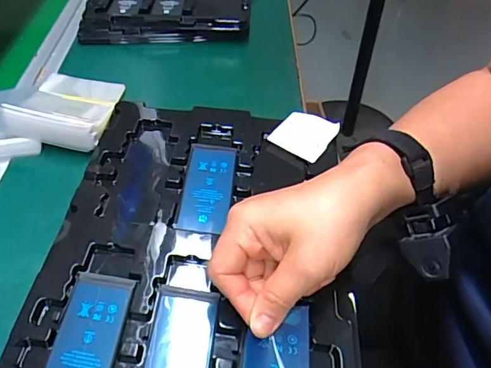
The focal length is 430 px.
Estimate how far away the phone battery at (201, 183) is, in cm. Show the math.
Opposite edges: (217, 146), (198, 232)
Physical span: about 7.9 cm
Span in pixels = sqrt((217 - 198)^2 + (232 - 146)^2) = 88 px
Distance from the camera = focal length * physical span / span in pixels = 430 * 7.9 / 88 = 38.6 cm
